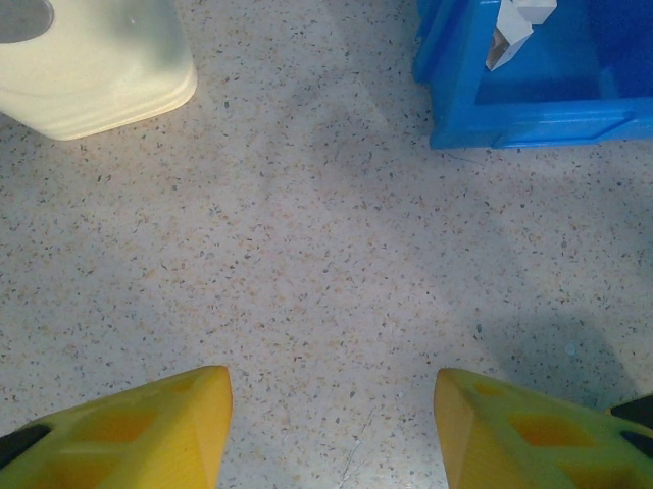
gripper translation to the blue containers at pixel (532, 127) ... Right by 117 millimeters, then up by 28 millimeters, then forward by 174 millimeters.
